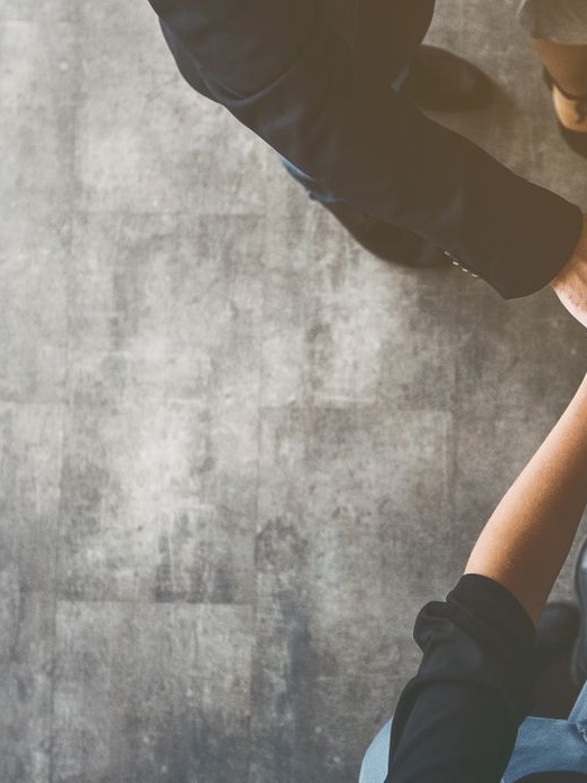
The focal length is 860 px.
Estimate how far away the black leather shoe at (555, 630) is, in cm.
221.5
